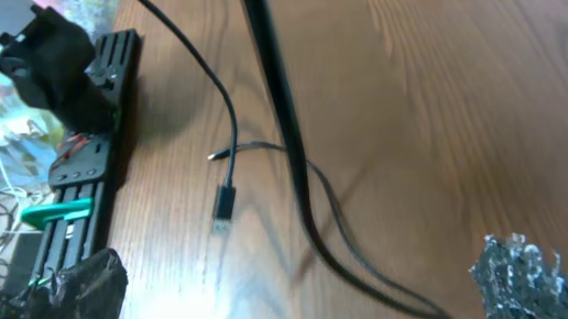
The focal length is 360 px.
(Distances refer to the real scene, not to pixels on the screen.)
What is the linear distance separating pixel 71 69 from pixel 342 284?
1.184 feet

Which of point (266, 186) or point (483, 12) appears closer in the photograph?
point (266, 186)

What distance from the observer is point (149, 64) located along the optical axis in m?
0.57

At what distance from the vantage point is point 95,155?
445 millimetres

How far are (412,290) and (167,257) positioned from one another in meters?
0.25

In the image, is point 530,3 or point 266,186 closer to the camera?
point 266,186

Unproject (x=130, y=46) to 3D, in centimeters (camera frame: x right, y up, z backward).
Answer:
(-24.5, 18.1, -57.0)

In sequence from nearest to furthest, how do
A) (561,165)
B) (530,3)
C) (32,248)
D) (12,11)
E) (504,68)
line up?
(12,11) < (561,165) < (32,248) < (504,68) < (530,3)

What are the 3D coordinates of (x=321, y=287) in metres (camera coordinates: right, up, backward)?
(0.037, -0.124, -0.346)

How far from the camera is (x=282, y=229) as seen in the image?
38.5cm

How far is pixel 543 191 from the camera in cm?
36.6

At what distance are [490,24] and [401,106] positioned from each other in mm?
211

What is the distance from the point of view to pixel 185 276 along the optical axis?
0.37 meters

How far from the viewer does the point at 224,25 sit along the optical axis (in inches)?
23.68

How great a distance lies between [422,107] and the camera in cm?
44.8

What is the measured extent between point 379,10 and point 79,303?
0.59m

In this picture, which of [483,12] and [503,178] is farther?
[483,12]

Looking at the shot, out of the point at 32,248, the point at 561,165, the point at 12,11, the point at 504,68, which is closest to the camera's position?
the point at 12,11

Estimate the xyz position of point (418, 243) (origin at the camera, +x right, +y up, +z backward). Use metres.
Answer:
(0.135, -0.084, -0.356)

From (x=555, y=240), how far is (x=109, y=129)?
519 mm

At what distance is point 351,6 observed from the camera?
583 millimetres

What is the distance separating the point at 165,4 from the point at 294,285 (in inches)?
22.35

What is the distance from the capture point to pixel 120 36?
0.59 meters
